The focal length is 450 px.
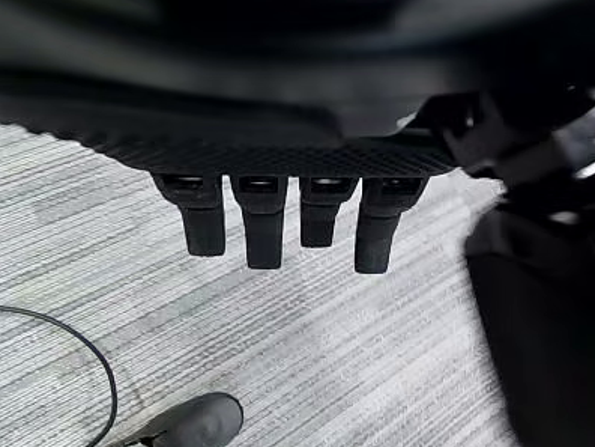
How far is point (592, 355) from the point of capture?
78mm

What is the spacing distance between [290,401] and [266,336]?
91mm

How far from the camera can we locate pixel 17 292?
0.572 m

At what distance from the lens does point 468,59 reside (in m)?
0.053

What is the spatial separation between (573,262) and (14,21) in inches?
3.39

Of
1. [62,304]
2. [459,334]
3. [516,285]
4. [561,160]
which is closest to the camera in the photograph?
[561,160]

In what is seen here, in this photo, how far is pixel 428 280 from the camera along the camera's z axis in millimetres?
694

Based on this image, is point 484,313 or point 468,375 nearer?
point 484,313

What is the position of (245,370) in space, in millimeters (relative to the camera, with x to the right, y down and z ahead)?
(-68, 195, 604)

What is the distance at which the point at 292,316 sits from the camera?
0.632 m

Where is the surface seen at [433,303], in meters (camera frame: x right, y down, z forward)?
(0.209, 0.122, 0.687)

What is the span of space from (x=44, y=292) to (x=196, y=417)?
0.243m

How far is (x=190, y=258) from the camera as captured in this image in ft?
2.051

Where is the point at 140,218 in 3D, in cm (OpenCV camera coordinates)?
(-20.8, -0.6, 61.9)

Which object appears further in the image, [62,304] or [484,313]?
[62,304]

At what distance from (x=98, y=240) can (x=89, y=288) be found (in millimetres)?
62

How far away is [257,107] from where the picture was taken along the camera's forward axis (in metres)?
0.061

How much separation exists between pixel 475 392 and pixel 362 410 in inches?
7.24

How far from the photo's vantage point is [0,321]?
1.848 feet

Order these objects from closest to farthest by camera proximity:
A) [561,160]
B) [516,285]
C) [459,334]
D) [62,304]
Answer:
[561,160] → [516,285] → [62,304] → [459,334]

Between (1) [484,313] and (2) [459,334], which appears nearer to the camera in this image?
(1) [484,313]

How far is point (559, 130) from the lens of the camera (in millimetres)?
63
